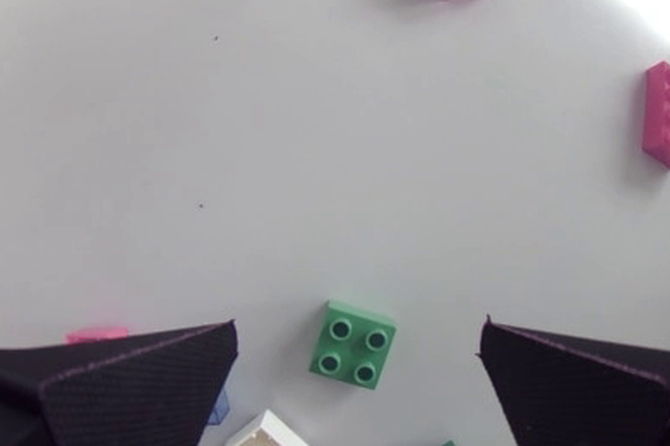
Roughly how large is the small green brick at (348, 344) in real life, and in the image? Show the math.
Physical span ≈ 3.0 cm
Endpoints: (319, 336), (386, 356)
Span in the image = √((386 - 319)² + (356 - 336)²) = 70 px
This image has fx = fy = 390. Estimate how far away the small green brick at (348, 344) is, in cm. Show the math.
Depth = focal length × physical span / span in the image = 390 × 3.0 / 70 = 16.7 cm
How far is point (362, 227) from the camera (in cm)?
18.2
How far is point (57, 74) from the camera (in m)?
0.177
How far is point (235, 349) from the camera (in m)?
0.109
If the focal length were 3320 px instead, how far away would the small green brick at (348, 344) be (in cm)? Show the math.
Depth = focal length × physical span / span in the image = 3320 × 3.0 / 70 = 142.3 cm
